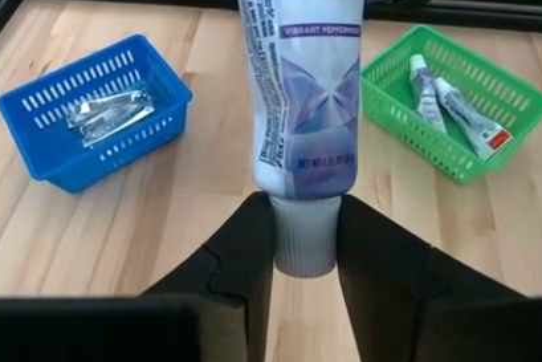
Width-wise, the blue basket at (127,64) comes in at 153 millimetres.
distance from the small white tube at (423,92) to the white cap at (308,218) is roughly 390 millimetres
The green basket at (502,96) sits 427 millimetres from the camera.
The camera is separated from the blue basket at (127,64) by 460 millimetres.
